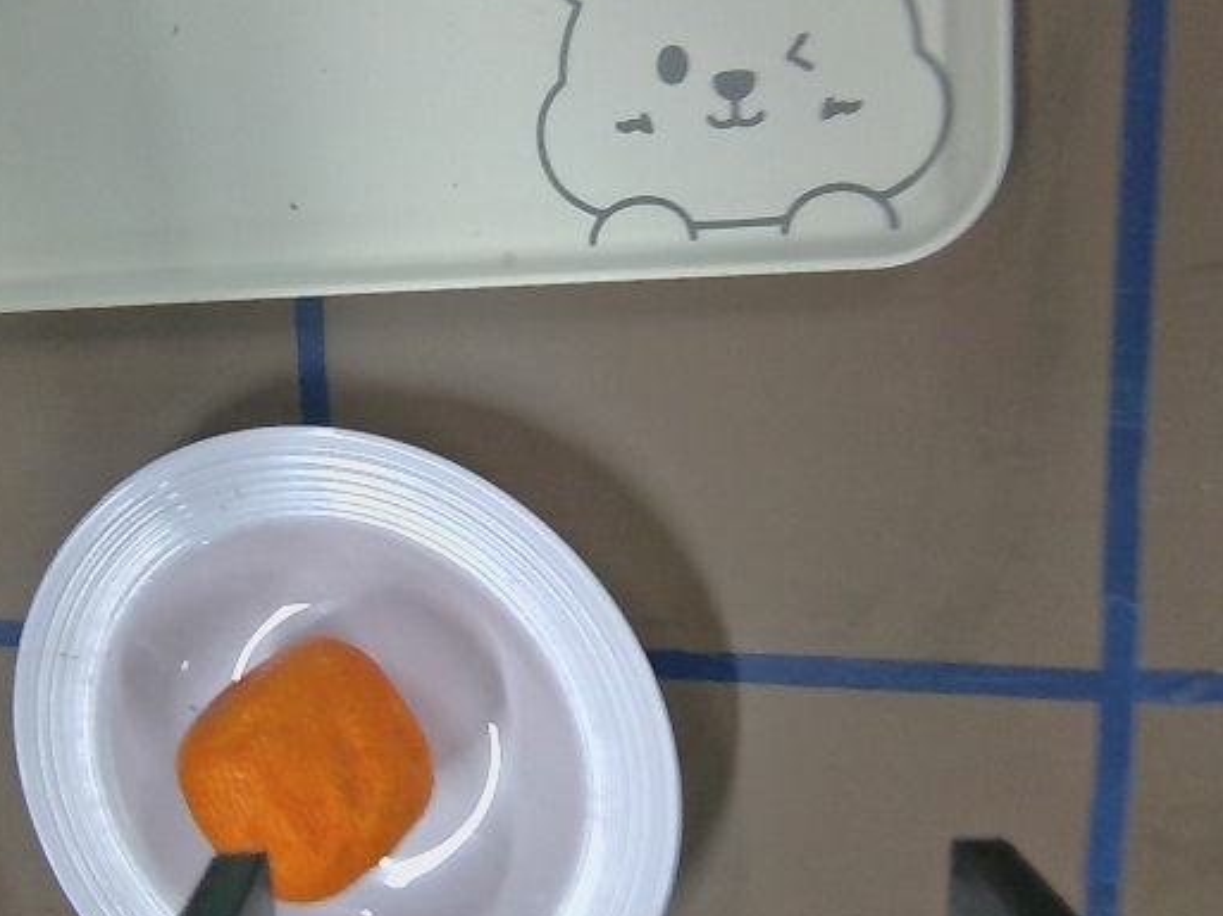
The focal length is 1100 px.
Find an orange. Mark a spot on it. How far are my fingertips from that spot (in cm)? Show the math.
Where the fingertips would meet: pixel (606, 877), depth ≈ 16.0 cm
Orange: pixel (308, 762), depth ≈ 31.8 cm
Ahead = object depth - fingertip depth = 31.8 - 16.0 = 15.8 cm
Right of the fingertips ≈ -7.5 cm
Down from the fingertips ≈ 2.6 cm
Straight-line distance = √(ahead² + right² + down²) = √(15.8² + (-7.5)² + 2.6²) = 17.7 cm
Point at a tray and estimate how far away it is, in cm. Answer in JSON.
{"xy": [91, 101], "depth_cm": 35.4}
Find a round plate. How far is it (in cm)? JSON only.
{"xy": [513, 910], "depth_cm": 35.7}
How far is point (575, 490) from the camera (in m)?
0.342
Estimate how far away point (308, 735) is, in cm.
32.2
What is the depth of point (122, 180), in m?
0.356
